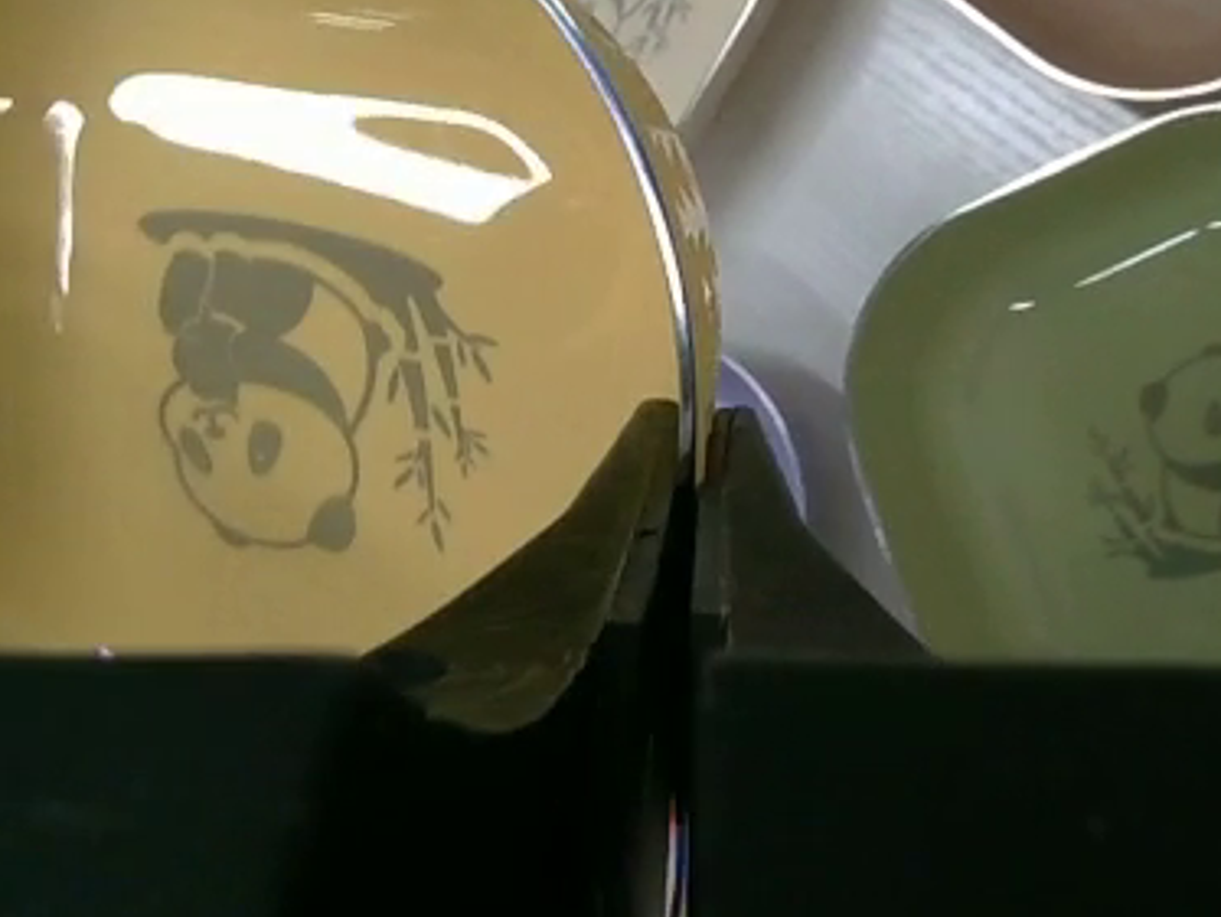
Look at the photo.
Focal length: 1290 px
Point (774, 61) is 0 cm above the work surface.
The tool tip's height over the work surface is 20 cm.
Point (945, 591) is 2 cm above the work surface.
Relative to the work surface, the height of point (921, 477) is 2 cm.
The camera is 32 cm above the work surface.
